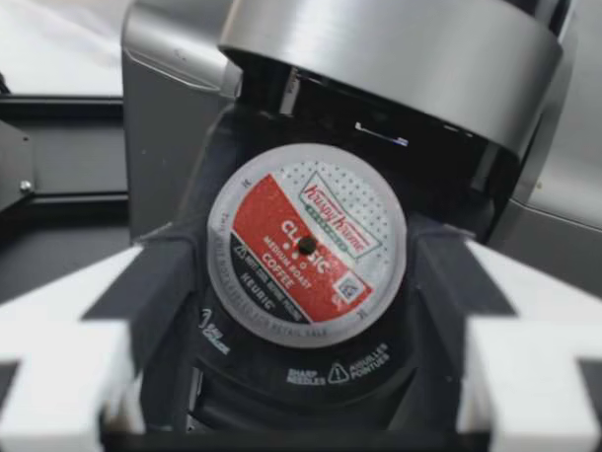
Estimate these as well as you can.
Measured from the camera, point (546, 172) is 24.0 cm away.
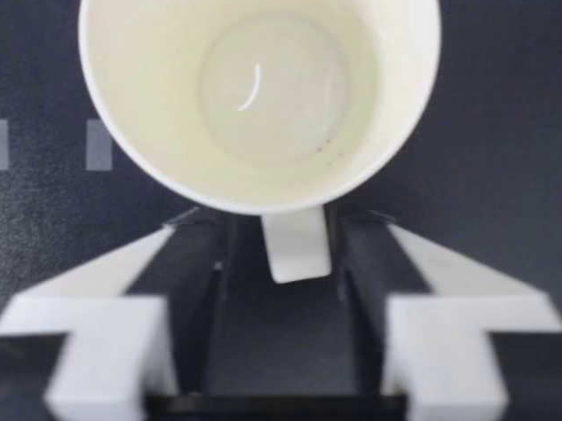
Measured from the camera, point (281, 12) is 19.8 cm away.
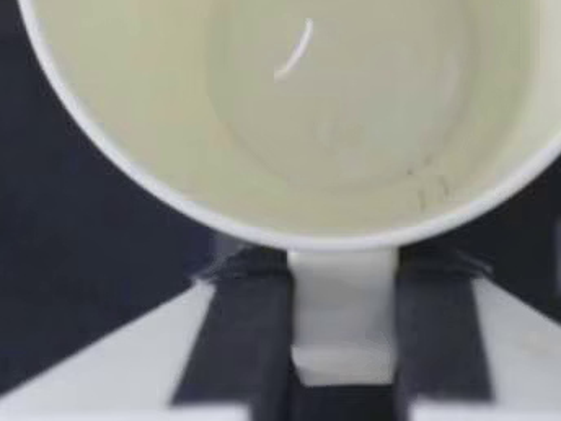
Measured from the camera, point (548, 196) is 26.9 cm away.
